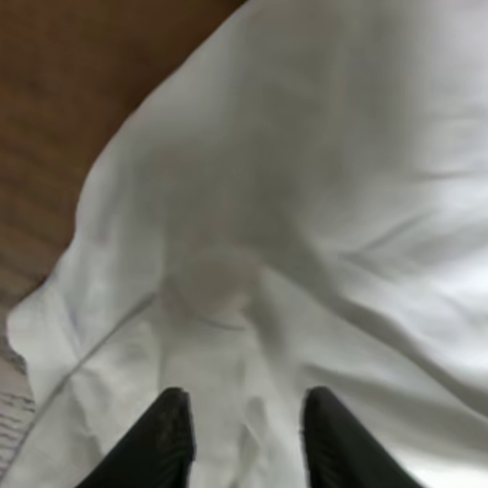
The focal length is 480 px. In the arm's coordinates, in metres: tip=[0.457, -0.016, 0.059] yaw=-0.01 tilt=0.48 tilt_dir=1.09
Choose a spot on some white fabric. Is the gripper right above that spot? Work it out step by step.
White fabric: at (395, 213)
Where the gripper would land: (201, 337)
Offset right in the image ≈ 0.065 m
Offset up in the image ≈ 0.043 m
Image right, in the arm's axes = (cos(yaw), sin(yaw)) = (cos(-0.01), sin(-0.01)) = (1.000, -0.010)
Image up, in the arm's axes = (-sin(yaw), cos(yaw)) = (0.010, 1.000)
Move = offset right × image right + offset up × image up = 0.065 × (1.000, -0.010) + 0.043 × (0.010, 1.000) = (0.065, 0.042) m
New position = tip + move = (0.457, -0.016) + (0.065, 0.042) = (0.522, 0.026) m
Distance to move = √(0.065² + 0.042²) = 0.077 m
Lined up (within 0.02 m)? 0.077 ≥ 0.02, so no
